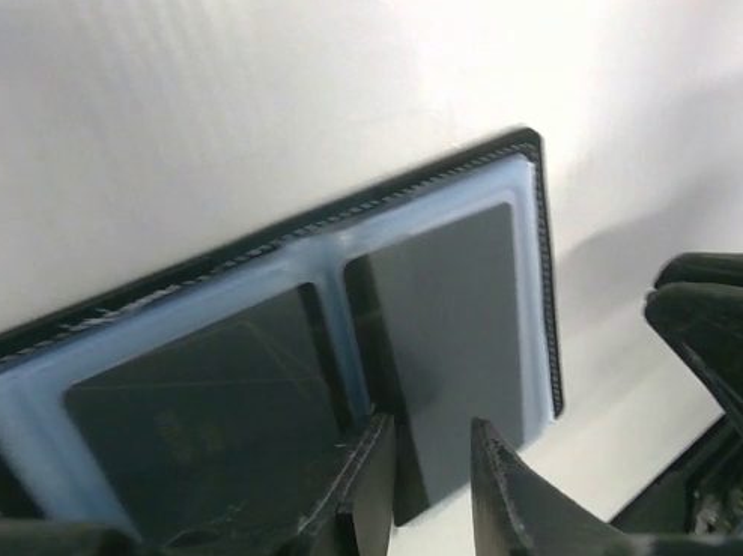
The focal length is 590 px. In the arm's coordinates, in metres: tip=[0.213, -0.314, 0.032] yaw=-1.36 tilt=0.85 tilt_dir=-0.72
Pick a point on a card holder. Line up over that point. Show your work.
Card holder: pixel (400, 301)
Going straight down, the gripper lands at: (399, 405)
Error right in the picture ≈ 0.001 m
Error up in the picture ≈ 0.029 m
Picture right, in the arm's axes = (cos(yaw), sin(yaw)) = (cos(-1.36), sin(-1.36)) = (0.209, -0.978)
Picture up, in the arm's axes = (-sin(yaw), cos(yaw)) = (0.978, 0.209)
Move = error right · picture right + error up · picture up = 0.001 · (0.209, -0.978) + 0.029 · (0.978, 0.209) = (0.029, 0.005) m
Goal = tip + move = (0.213, -0.314) + (0.029, 0.005) = (0.242, -0.309) m
Distance to move = √(0.029² + 0.005²) = 0.029 m
Lined up before the move (within 0.02 m)? 0.029 ≥ 0.02, so no
